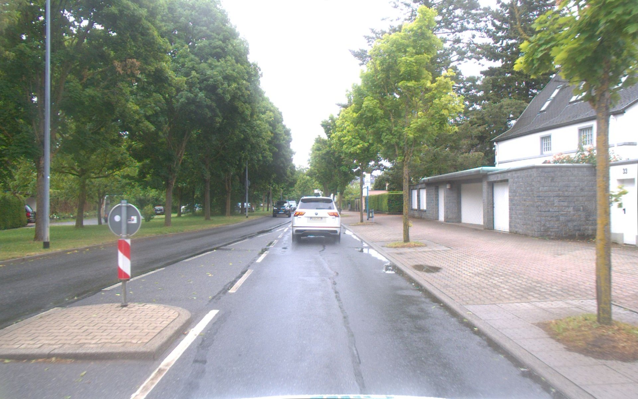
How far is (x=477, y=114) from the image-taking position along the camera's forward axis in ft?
132

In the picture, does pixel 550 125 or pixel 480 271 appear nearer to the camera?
pixel 480 271

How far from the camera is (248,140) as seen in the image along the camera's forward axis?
36.1 metres

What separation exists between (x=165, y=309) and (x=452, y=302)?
4145mm

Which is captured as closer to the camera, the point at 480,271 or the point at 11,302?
the point at 11,302

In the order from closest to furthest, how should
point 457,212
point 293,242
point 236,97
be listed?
point 293,242 < point 236,97 < point 457,212

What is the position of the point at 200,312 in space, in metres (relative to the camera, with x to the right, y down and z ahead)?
(-1.65, 1.48, 7.17)

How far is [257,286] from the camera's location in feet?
31.2

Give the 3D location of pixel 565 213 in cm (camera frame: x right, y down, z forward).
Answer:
(825, 57, 1835)

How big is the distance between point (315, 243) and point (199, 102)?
10.6 metres

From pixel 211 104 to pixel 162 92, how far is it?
16.5 ft

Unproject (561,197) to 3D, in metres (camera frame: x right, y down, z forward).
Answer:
(8.11, 0.05, 18.35)

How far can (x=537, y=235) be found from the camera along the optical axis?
18.1 metres

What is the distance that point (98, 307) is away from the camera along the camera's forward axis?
7042 mm

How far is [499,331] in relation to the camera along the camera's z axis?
20.6ft

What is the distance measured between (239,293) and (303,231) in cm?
1023

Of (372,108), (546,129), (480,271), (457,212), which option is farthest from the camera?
(546,129)

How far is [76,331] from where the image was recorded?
21.6 ft

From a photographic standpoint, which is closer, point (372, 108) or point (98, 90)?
point (372, 108)

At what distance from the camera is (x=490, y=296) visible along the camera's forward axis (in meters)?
8.34

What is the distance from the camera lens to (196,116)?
26515 mm

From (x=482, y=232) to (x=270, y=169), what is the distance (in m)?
41.2

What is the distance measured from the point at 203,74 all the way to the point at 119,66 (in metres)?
8.25
